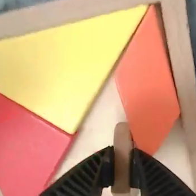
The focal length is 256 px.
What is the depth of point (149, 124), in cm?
12.5
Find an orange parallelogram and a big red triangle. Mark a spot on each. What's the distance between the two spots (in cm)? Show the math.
Orange parallelogram: pixel (148, 91), depth ≈ 12.0 cm
Big red triangle: pixel (7, 148), depth ≈ 13.3 cm
Difference in the image plane ≈ 7.7 cm
Depth difference = 13.3 − 12.0 = 1.3 cm
Straight-line distance = √(difference in the image plane² + depth difference²) = √(7.7² + 1.3²) = 7.8 cm
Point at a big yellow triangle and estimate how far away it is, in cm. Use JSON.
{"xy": [55, 63], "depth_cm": 11.9}
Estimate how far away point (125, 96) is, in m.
0.121
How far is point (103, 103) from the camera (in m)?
0.128
